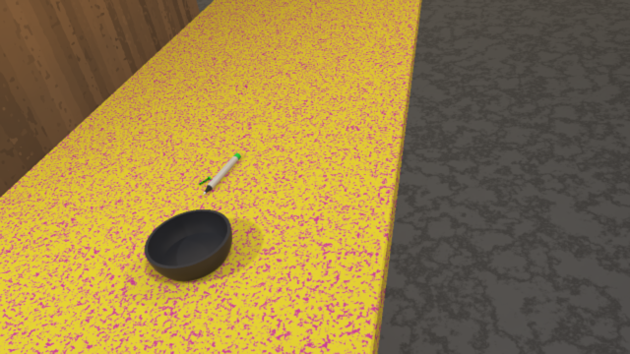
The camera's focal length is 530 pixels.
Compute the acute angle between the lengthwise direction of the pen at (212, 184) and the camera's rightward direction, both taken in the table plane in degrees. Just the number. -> 67
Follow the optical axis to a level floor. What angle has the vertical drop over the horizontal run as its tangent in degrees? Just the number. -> 34
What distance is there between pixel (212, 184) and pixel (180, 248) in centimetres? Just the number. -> 11.7
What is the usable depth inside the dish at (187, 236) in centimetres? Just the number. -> 2.7
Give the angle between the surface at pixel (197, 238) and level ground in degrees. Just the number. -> 1
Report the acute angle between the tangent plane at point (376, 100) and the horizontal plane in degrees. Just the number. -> 0
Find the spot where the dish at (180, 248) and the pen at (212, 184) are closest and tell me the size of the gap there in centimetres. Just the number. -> 6.7
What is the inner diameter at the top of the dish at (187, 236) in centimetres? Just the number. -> 9.0
